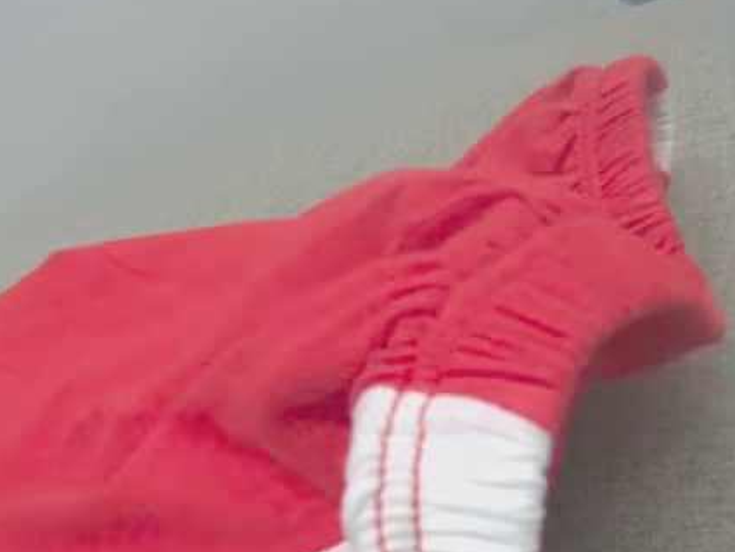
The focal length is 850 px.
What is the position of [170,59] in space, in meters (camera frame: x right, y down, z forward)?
(-0.157, -0.172, 0.735)

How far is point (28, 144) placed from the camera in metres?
0.833

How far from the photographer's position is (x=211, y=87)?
744 millimetres

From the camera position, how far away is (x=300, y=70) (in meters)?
0.709

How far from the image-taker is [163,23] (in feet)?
2.346

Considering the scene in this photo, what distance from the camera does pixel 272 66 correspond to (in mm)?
715

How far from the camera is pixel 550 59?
330 millimetres

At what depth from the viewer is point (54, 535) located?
0.177 metres

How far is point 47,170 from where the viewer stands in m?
0.846

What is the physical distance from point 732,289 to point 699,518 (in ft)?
0.208

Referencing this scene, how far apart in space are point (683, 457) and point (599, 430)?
20 millimetres

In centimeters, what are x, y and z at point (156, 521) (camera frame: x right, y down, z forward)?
(-4.2, 4.9, 16.9)

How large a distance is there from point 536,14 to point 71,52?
1.261 ft

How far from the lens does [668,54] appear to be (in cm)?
29.7

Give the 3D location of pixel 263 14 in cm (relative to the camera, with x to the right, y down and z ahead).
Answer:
(-7.6, -19.4, 68.6)
